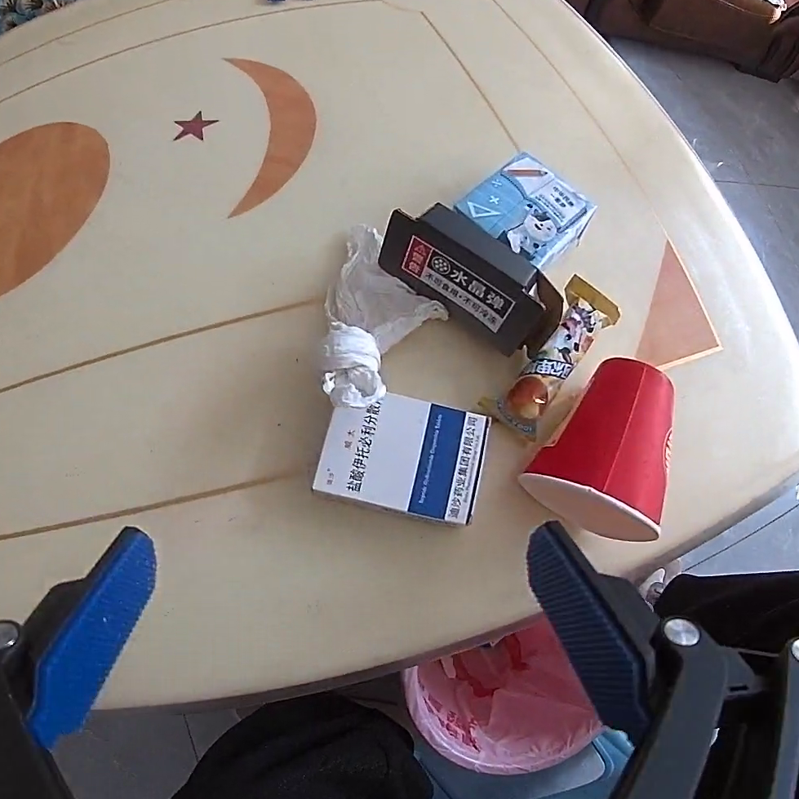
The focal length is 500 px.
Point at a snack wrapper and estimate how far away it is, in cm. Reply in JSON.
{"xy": [588, 312], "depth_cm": 27.6}
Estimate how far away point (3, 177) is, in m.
0.346
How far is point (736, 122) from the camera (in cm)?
104.5
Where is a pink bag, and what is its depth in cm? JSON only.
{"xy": [506, 706], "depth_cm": 51.5}
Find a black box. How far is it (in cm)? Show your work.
Position in the image: (437, 253)
Endpoints: (390, 218), (552, 332)
Size in the image = sqrt((552 - 390)**2 + (332 - 218)**2) = 198 px
Physical size ~ 11.2 cm
Depth = focal length * physical size / size in the image = 500 * 11.2 / 198 = 28.3 cm
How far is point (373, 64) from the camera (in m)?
0.379
